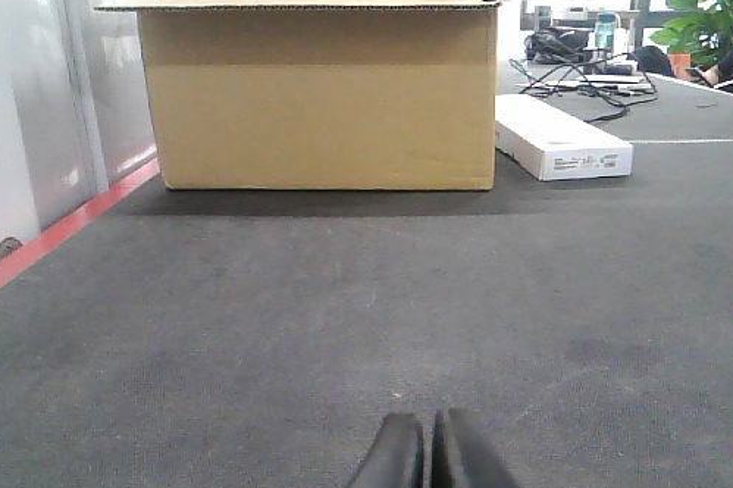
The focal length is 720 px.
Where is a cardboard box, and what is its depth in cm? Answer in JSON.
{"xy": [276, 93], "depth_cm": 94.2}
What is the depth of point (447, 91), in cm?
94.3
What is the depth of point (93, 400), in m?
0.48
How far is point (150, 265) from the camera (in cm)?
73.1
